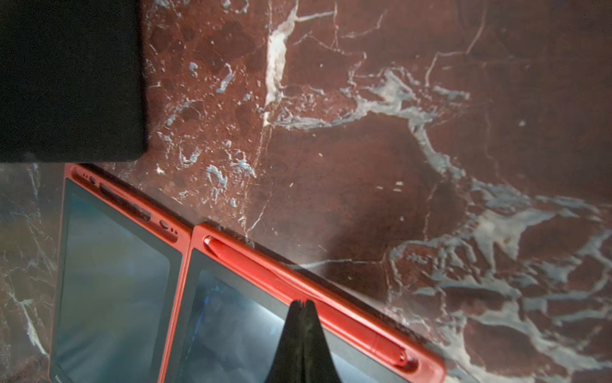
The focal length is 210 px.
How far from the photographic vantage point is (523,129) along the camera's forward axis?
0.258 ft

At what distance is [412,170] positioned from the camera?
0.303ft

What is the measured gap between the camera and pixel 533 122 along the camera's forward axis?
0.254ft

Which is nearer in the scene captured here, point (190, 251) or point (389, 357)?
point (389, 357)

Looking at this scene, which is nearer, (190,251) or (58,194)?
(190,251)

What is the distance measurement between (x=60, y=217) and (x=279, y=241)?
0.742 ft

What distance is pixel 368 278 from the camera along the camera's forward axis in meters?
0.103

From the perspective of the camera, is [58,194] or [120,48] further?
[58,194]

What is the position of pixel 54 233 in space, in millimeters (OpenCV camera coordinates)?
(-235, 41, 205)

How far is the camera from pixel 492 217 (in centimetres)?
8.4

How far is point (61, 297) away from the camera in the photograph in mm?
202

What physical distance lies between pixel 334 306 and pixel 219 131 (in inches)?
4.30

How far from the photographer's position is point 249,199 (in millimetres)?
123

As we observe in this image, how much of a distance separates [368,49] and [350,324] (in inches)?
4.67

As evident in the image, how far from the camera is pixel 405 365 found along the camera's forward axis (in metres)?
0.097

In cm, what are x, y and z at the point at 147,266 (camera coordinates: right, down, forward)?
(-11.0, 5.3, 15.4)

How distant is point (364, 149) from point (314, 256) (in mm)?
56

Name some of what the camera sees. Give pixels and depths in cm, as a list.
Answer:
- docked stylus [260, 271]: 12.1 cm
